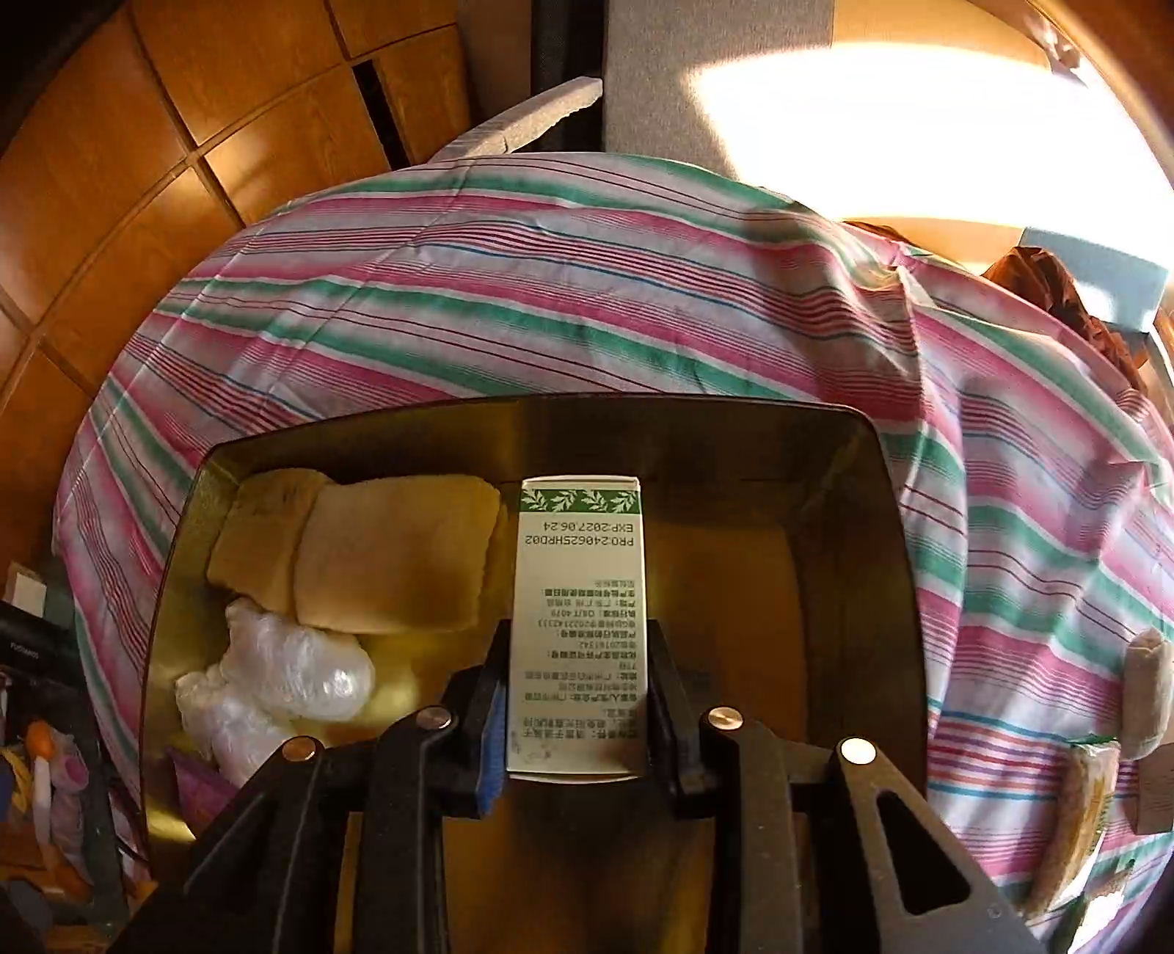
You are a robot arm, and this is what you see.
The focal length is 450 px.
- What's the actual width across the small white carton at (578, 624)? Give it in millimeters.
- 30 millimeters
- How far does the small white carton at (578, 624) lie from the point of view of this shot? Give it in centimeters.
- 10 centimeters
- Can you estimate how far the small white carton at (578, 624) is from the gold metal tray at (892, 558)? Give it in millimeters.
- 90 millimeters
